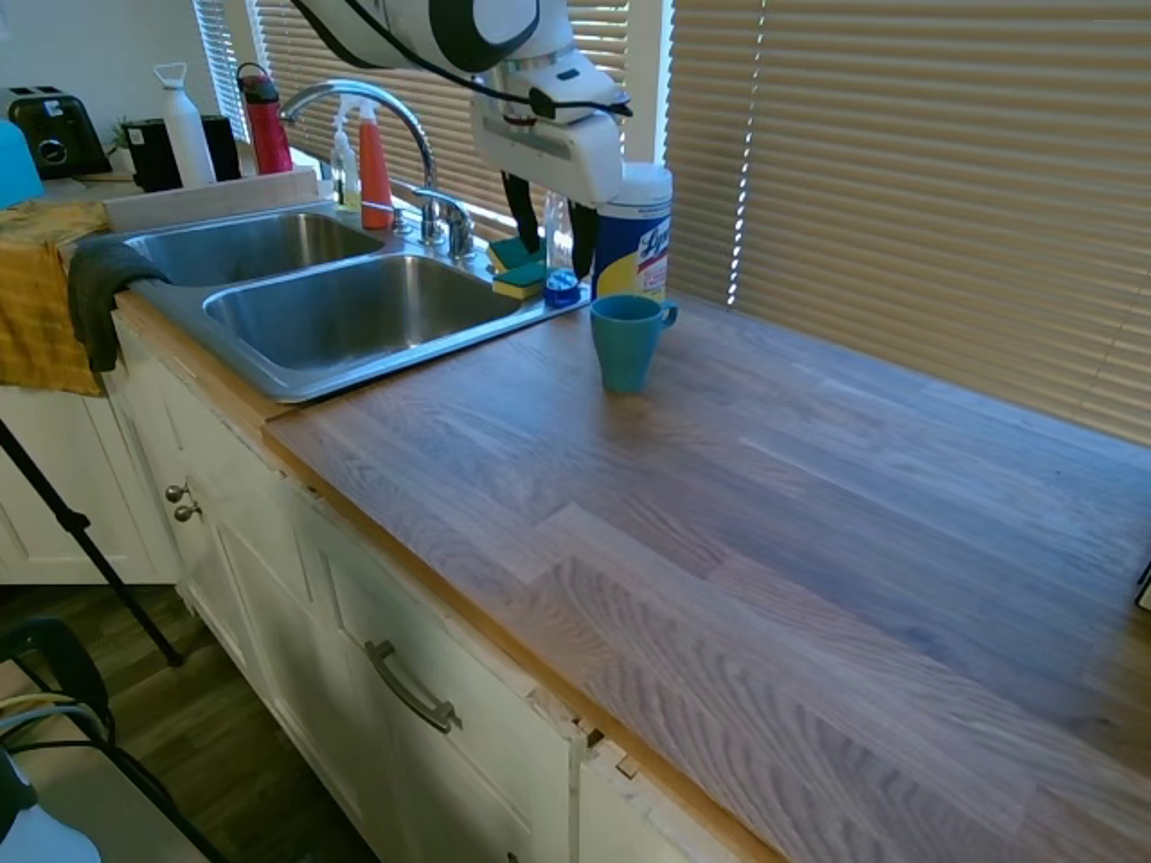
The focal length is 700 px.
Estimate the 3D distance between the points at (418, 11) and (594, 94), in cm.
15.8
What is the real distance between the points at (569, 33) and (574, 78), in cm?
4.2
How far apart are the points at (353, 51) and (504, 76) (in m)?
0.125
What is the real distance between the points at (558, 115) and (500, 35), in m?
0.085
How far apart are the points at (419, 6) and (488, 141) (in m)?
0.227
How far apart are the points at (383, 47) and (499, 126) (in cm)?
16.9
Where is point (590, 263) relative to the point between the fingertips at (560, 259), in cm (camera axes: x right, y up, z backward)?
3.3, -1.2, 3.6
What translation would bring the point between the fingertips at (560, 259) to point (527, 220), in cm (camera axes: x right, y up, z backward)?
-3.5, 4.3, 0.3
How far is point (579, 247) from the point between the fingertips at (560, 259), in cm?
6.7
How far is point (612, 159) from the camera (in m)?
0.624
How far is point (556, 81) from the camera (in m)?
0.597
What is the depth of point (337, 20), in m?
0.553
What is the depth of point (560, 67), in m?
0.607
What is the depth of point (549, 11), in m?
0.581
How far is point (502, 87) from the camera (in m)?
0.618
